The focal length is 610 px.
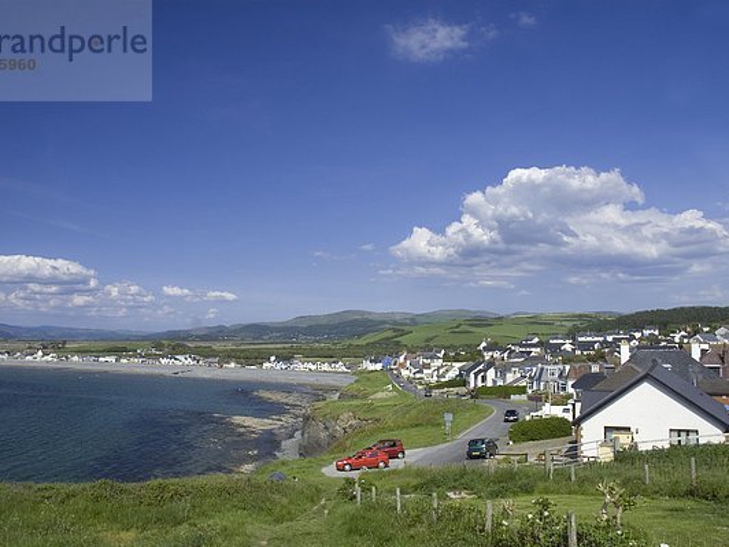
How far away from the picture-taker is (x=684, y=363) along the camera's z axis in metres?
53.1

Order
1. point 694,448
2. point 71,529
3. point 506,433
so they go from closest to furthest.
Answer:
point 71,529
point 694,448
point 506,433

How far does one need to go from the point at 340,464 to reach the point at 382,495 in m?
17.1

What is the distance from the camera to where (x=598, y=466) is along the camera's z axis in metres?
26.3

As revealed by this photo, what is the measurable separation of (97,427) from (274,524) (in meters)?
65.5

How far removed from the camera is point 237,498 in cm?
2409

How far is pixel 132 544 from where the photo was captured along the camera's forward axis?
15.6 metres

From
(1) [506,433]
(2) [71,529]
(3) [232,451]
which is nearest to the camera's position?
(2) [71,529]

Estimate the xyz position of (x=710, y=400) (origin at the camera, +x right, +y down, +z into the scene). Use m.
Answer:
(18.69, 6.90, 33.31)

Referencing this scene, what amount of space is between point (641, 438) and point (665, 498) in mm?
13313

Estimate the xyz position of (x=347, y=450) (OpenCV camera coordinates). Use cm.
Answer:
(-156, 1610, 5563)

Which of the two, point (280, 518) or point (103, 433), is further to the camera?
point (103, 433)

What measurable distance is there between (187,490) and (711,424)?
26141 mm

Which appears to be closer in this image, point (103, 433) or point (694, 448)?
point (694, 448)

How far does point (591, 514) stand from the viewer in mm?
18010

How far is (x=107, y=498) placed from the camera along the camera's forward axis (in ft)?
75.0

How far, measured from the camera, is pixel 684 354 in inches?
2143

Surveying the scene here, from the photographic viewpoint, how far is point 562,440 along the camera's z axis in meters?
44.6

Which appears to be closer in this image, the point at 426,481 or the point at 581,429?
the point at 426,481

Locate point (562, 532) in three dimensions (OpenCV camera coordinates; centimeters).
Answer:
(400, 523, 1240)

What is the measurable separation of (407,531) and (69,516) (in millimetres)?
11899

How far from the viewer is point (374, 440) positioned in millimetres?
54573

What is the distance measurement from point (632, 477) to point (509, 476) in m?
4.93
